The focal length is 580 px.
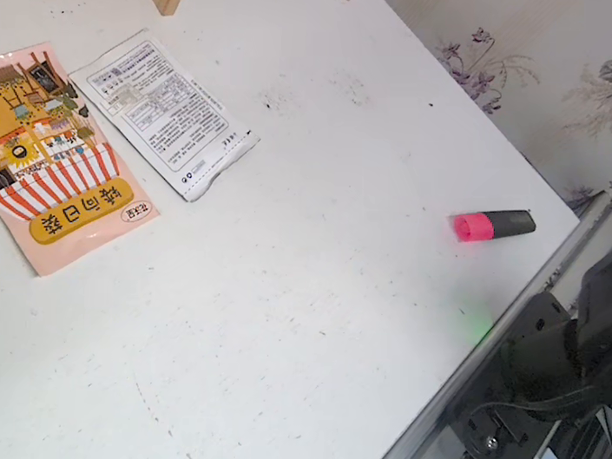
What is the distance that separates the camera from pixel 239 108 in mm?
549

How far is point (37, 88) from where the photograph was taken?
0.434m

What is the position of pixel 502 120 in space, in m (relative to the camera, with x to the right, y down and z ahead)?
(0.242, -0.136, 0.853)

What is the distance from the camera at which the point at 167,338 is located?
0.409 meters

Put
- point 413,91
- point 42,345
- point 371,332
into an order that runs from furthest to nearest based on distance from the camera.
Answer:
point 413,91 > point 371,332 > point 42,345

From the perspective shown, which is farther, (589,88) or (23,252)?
(589,88)

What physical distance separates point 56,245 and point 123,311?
0.065m

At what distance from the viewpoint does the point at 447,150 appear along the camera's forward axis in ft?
2.267

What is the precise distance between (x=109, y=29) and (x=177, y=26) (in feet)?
0.244

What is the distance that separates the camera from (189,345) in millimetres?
415

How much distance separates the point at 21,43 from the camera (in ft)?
1.463

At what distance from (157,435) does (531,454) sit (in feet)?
1.033

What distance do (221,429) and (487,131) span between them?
0.492 meters

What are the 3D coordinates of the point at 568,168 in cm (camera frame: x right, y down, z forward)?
(31.0, -7.3, 83.5)

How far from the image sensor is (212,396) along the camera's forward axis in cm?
40.9

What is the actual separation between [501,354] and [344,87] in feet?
0.933

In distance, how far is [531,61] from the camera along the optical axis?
806 millimetres

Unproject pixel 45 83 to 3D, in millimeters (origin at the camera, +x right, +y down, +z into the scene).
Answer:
(-213, -113, 441)

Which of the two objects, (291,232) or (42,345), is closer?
(42,345)

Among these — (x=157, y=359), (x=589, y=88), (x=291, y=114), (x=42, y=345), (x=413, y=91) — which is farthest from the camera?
(x=589, y=88)

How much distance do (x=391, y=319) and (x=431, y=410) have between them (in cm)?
7.3

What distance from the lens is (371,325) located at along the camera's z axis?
0.520 meters

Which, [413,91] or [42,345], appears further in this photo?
[413,91]
